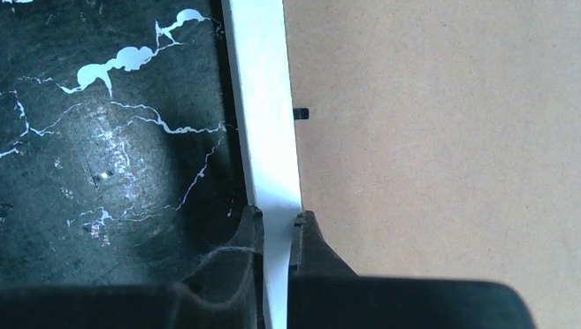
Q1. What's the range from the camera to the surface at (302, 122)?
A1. 15.2 cm.

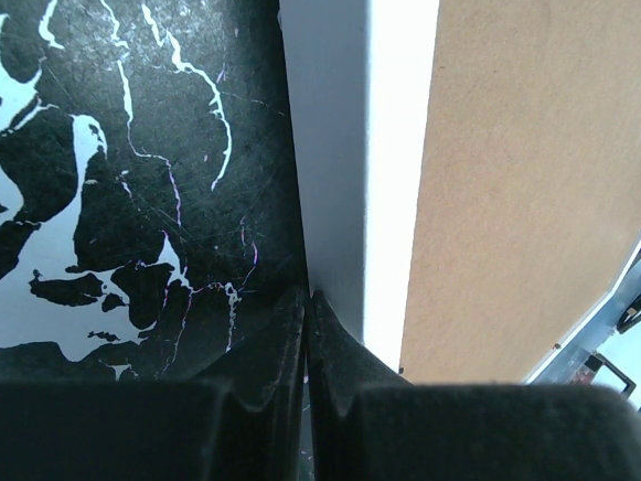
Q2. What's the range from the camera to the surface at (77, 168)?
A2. 8.4 cm.

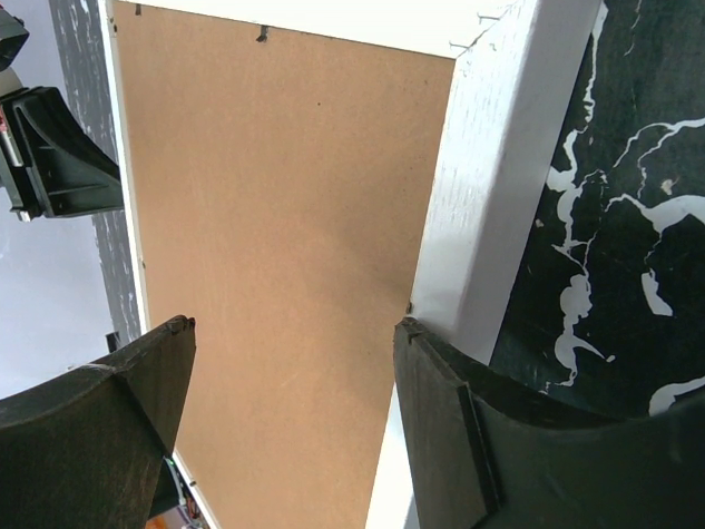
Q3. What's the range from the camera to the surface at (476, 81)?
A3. 11.7 cm.

